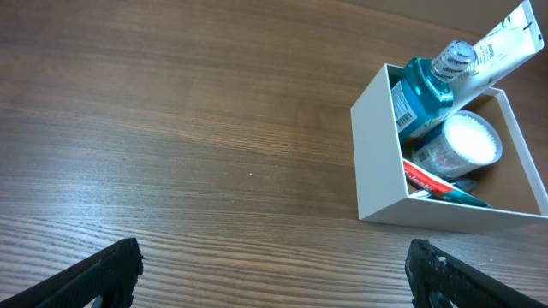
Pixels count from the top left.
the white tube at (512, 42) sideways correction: 23.8 centimetres to the right
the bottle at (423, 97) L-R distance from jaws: 17.4 centimetres to the right
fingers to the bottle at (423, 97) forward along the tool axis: 24.9 centimetres
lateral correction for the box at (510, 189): right
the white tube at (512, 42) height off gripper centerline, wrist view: 5.2 centimetres up
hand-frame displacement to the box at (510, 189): 30.1 centimetres to the right; 12.1 centimetres down; 22.5 centimetres forward
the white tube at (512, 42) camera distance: 27.4 centimetres
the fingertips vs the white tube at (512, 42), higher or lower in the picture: lower
